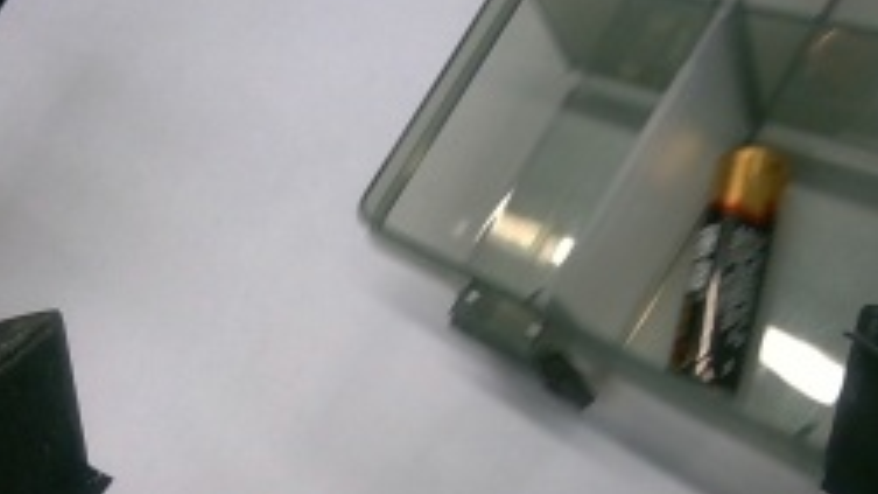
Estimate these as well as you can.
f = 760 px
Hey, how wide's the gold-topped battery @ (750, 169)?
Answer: 0.5 inches
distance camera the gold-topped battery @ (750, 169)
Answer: 5.9 inches
